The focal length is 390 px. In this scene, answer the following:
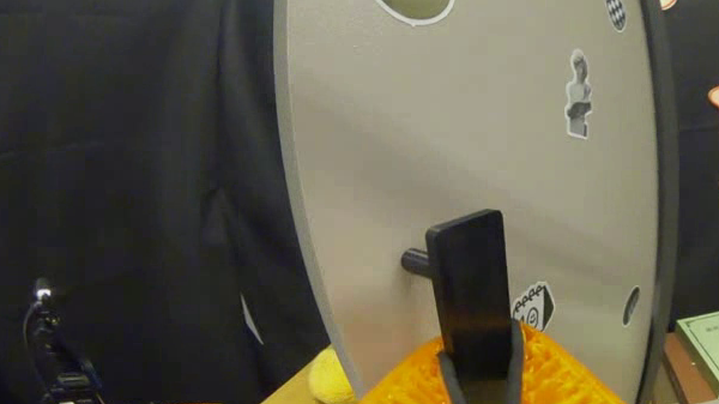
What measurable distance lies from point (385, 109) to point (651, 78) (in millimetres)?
301

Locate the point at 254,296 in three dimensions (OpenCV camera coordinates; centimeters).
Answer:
(-35.2, 33.6, 117.2)

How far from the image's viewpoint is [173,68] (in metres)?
1.06

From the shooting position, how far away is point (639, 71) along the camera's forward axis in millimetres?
249

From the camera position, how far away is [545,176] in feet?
0.63

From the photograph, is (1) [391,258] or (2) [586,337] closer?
(1) [391,258]

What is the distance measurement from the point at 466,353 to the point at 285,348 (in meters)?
1.22

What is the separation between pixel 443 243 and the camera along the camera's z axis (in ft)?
0.39

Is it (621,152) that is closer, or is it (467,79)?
(467,79)

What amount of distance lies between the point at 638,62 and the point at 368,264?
306 millimetres

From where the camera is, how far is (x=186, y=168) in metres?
1.11

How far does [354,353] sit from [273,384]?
1356 mm

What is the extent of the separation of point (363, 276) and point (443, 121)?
0.08m

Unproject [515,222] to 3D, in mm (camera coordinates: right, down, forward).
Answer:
(78, 13, 182)

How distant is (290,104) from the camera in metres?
0.12

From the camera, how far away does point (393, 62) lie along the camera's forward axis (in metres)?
0.14

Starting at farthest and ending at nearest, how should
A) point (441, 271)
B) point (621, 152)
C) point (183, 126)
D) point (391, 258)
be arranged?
point (183, 126), point (621, 152), point (391, 258), point (441, 271)

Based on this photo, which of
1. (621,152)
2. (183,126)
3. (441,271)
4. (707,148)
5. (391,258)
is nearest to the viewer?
(441,271)

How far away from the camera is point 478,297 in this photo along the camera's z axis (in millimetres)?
126

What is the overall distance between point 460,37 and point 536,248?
0.437ft

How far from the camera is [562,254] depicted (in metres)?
0.21

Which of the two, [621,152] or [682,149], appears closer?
[621,152]

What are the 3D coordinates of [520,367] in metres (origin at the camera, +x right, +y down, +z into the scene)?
(0.048, 0.064, 0.109)
